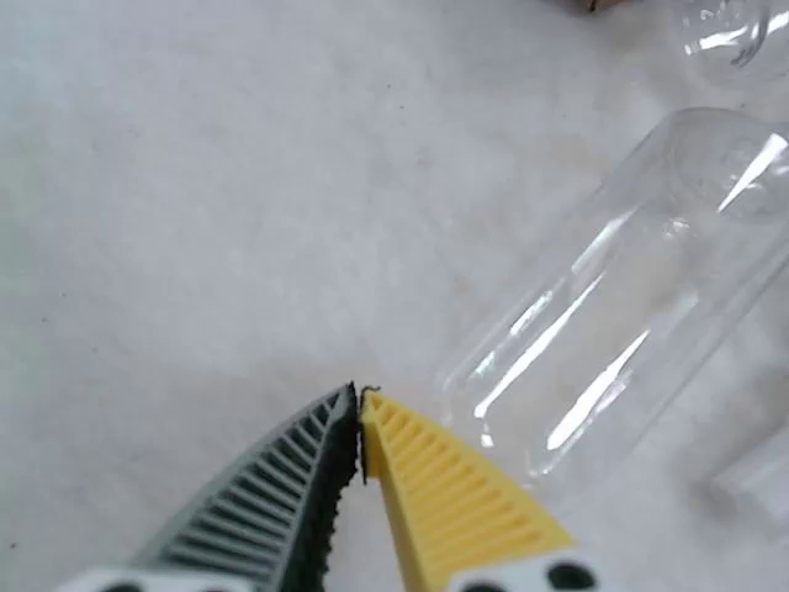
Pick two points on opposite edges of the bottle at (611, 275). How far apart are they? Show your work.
Physical span ≈ 4.9 cm
Endpoints: (554, 228), (708, 355)
Span in pixels = sqrt((708 - 554)^2 + (355 - 228)^2) = 200 px
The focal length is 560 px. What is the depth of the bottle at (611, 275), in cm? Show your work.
Distance from the camera = focal length * physical span / span in pixels = 560 * 4.9 / 200 = 13.7 cm
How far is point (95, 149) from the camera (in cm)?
15.7
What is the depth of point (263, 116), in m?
0.156
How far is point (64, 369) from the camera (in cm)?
14.7
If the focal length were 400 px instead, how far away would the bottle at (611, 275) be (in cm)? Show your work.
Distance from the camera = focal length * physical span / span in pixels = 400 * 4.9 / 200 = 9.8 cm
